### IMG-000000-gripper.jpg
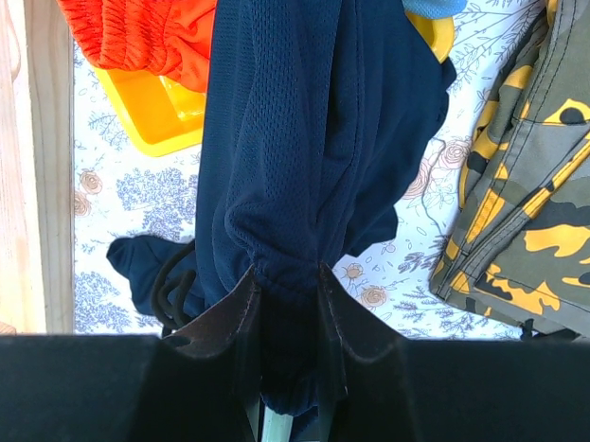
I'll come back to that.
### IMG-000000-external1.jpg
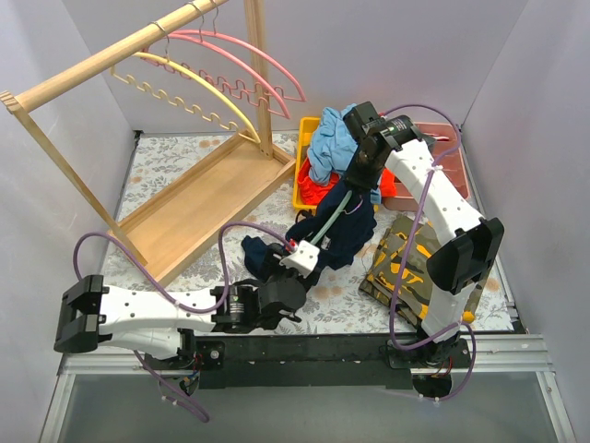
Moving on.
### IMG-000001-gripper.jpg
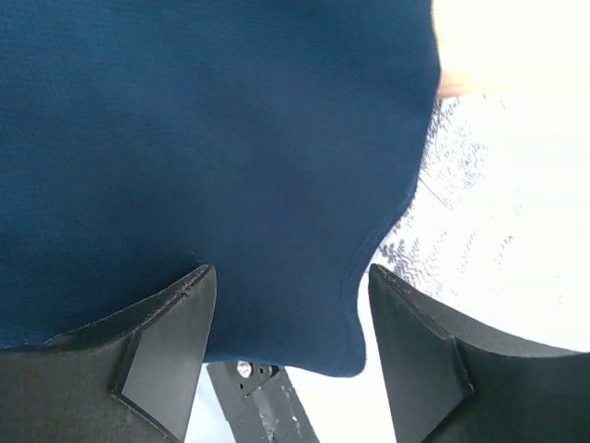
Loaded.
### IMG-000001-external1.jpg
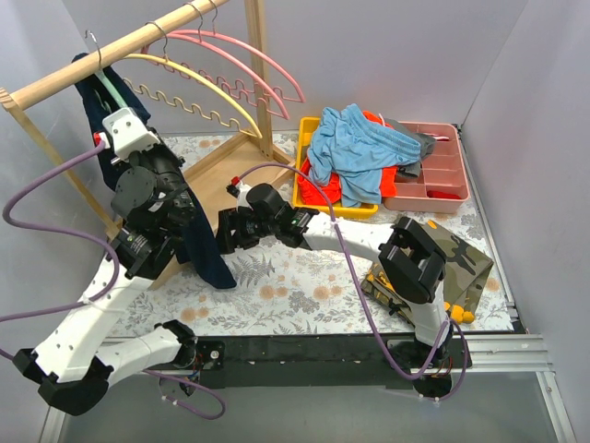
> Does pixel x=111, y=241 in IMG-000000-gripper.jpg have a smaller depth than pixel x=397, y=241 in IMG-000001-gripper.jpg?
no
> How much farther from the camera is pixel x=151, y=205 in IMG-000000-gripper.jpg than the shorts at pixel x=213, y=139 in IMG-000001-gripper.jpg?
9.9 in
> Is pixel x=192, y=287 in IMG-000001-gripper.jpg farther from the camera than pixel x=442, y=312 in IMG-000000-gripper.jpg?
no
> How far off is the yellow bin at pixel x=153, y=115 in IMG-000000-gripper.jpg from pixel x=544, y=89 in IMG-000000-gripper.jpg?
roughly 11.4 in
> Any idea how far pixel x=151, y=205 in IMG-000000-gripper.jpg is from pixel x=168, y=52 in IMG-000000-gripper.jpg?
roughly 6.9 in
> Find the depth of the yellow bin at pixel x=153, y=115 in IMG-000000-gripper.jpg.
roughly 12.3 in
